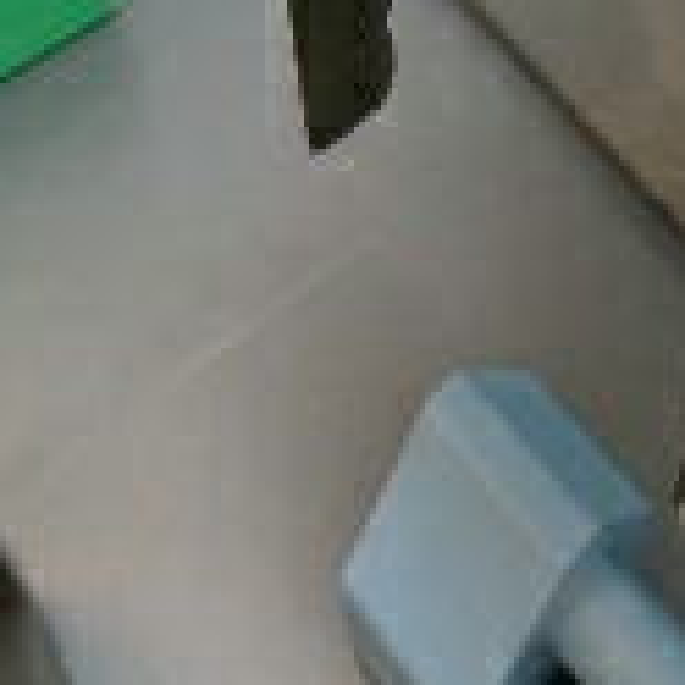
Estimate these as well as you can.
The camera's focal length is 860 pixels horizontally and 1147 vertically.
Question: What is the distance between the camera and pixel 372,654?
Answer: 200 mm

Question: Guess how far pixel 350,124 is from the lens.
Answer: 167 mm

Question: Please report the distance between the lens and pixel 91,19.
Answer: 361 mm

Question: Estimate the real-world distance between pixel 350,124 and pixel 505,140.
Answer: 154 mm

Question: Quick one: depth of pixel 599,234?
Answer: 281 mm

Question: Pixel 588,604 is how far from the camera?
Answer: 165 mm

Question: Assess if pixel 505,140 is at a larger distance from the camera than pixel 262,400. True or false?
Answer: true

